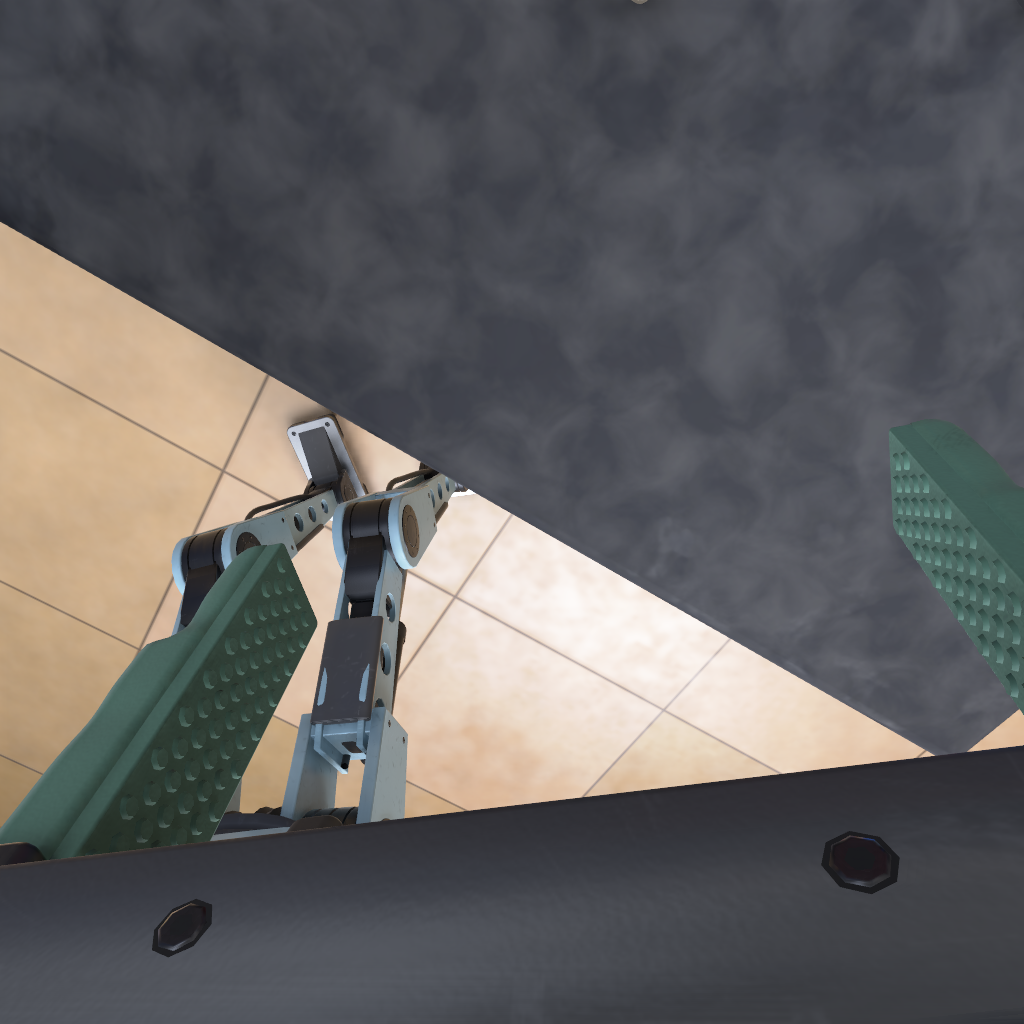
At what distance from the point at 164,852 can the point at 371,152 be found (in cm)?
52.0

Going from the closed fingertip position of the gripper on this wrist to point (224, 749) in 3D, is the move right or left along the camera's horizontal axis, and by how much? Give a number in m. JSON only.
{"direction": "left", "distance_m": 0.056}

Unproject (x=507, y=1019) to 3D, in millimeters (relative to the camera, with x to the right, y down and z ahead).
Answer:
(0, 32, 51)

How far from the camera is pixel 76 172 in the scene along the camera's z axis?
53.9cm

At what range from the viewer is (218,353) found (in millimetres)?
1417

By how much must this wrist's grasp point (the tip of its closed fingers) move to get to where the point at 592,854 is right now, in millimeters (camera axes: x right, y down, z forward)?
(-6, 21, -92)

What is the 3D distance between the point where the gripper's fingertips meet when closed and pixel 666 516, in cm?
47.9

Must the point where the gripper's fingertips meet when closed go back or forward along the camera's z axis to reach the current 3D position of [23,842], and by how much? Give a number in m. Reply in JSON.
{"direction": "back", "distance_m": 0.060}

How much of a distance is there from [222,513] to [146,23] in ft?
3.808

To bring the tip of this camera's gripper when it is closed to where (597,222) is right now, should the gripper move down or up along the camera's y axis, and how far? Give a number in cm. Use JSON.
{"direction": "up", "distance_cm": 19.1}

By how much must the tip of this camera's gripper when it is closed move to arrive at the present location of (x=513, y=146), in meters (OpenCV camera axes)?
(-0.011, -0.233, 0.357)

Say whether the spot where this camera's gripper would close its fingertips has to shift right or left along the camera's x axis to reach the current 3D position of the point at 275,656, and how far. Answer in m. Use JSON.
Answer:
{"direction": "left", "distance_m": 0.055}

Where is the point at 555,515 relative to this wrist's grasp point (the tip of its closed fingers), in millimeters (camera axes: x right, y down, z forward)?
(21, -1, 475)

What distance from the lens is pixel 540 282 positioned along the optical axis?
0.547 m

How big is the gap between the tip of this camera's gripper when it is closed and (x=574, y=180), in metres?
0.423

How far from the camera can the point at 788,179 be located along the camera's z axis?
0.505 m

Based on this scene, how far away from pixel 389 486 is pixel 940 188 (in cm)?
80.7

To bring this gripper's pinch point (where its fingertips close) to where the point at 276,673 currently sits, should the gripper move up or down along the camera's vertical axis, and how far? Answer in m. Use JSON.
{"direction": "down", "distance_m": 0.024}

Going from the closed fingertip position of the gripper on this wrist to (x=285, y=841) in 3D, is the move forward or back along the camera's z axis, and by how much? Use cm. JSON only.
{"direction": "back", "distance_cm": 8.3}

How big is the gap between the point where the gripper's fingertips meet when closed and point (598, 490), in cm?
46.5
